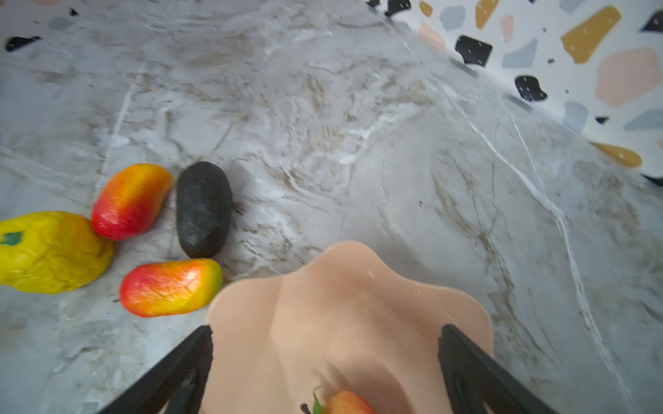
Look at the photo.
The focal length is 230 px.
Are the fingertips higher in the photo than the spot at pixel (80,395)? Yes.
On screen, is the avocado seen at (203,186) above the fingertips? Yes.
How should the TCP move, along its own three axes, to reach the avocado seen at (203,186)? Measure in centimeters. It needs 11.4cm left, 0.2cm up and 14.4cm forward.
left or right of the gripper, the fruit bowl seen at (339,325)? Pretty sure it's right.
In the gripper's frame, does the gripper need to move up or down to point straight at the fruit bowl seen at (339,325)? You'd move down.
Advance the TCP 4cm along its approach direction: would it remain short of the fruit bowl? yes
